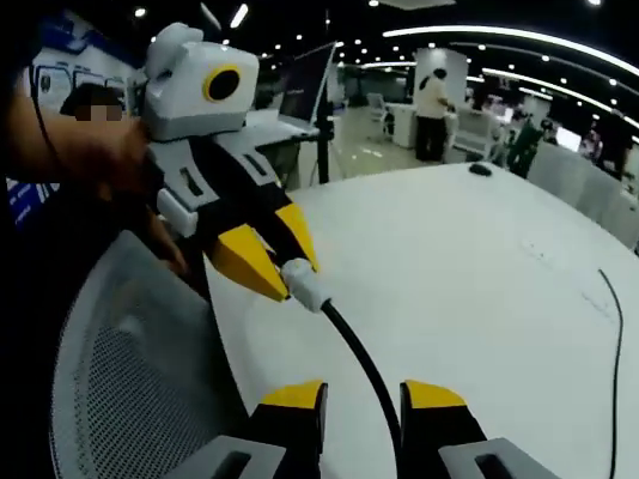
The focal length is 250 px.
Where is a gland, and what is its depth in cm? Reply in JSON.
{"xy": [300, 284], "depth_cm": 13.4}
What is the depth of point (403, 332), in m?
0.30
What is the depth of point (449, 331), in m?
0.30
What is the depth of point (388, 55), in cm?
467.6
